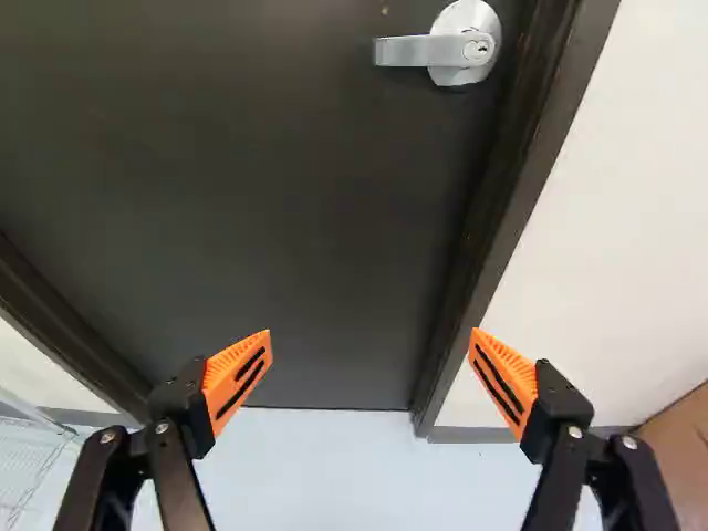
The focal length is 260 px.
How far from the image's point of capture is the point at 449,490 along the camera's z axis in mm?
770

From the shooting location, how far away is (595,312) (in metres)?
0.469

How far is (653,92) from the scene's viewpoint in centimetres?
27.1

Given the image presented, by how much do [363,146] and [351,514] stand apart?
92.0 centimetres

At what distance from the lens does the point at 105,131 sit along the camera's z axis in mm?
375

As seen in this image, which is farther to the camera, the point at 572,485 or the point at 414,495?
the point at 414,495

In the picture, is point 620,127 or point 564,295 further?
point 564,295

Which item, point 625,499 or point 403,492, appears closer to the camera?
point 625,499

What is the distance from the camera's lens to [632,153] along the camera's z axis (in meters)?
0.308

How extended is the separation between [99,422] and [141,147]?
3.315 feet

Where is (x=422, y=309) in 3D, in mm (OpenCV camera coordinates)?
(129, 70, 582)

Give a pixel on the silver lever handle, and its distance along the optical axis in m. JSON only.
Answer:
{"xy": [425, 52], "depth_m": 0.276}

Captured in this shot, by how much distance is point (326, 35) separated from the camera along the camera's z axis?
30.5 cm

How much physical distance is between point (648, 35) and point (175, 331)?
3.154 ft

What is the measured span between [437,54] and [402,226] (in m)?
0.233

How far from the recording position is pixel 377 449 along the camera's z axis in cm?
84.8

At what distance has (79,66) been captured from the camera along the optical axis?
1.065 feet

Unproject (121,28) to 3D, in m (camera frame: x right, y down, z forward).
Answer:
(-0.292, -0.302, 0.302)
